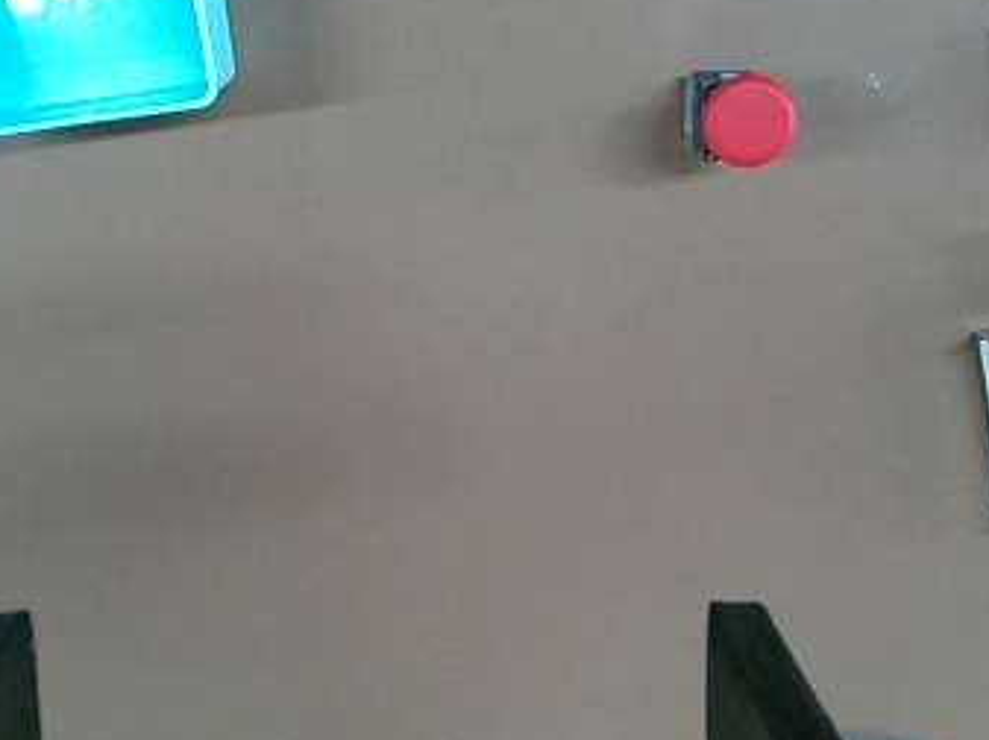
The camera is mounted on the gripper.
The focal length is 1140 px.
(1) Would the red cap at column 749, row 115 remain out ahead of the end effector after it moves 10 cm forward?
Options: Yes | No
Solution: Yes
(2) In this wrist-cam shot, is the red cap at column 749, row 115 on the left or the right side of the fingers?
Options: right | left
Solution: right
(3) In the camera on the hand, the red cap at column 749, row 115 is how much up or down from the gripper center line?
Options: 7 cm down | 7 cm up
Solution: 7 cm up
